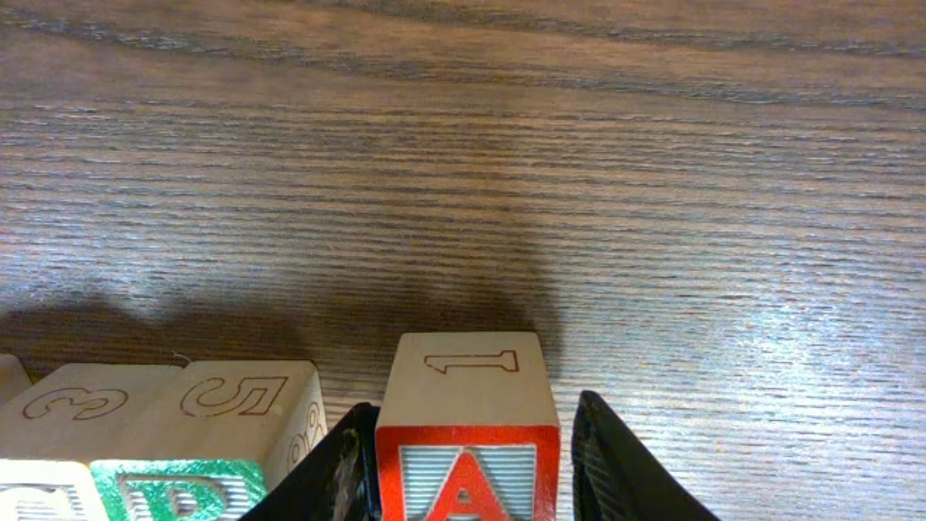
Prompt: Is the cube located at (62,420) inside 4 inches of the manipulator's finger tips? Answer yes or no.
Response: yes

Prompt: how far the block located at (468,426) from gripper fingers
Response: about 20 millimeters

